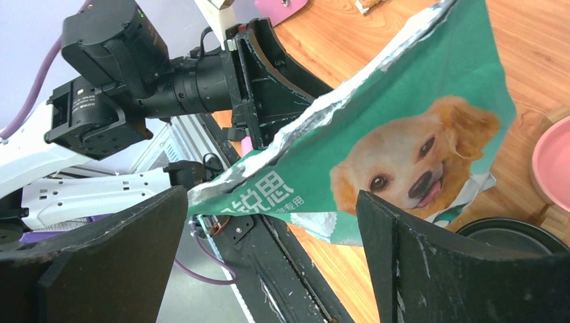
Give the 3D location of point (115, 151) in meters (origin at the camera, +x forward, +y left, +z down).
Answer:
(0.311, 0.181, -0.009)

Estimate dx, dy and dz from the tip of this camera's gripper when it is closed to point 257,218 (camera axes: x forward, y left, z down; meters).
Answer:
(0.410, 0.041, 0.095)

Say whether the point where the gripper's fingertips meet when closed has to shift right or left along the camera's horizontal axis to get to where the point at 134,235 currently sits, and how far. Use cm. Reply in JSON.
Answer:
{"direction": "left", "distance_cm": 4.4}

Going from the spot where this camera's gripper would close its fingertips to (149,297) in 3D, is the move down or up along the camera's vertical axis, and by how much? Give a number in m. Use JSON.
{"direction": "down", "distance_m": 0.034}

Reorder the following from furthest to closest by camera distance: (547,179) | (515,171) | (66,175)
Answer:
1. (66,175)
2. (515,171)
3. (547,179)

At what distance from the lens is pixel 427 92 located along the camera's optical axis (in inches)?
5.71

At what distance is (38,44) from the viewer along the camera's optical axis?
0.513 m

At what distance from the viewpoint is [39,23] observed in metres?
0.495

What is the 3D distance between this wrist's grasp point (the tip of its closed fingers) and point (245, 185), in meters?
0.034

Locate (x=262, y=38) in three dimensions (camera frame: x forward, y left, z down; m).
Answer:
(0.304, 0.021, -0.128)

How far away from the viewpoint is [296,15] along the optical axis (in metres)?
0.636

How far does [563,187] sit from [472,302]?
0.387 meters

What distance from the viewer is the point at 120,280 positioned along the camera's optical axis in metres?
0.090

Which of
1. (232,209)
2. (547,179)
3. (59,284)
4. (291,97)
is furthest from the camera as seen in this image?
(547,179)

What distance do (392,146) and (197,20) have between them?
61.4 cm

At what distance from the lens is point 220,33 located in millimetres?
240

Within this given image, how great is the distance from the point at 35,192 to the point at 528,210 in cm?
65.5

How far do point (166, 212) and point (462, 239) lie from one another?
110mm

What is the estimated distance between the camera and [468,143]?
181 mm

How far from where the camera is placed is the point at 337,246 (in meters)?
0.470

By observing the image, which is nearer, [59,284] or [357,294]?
[59,284]

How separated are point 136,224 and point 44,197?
0.418m

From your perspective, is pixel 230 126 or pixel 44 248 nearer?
pixel 44 248

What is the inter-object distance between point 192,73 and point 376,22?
40.5 centimetres

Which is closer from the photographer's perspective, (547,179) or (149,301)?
(149,301)

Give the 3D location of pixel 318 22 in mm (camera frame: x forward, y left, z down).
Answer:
(598, -76, -285)

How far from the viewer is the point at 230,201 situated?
0.609ft
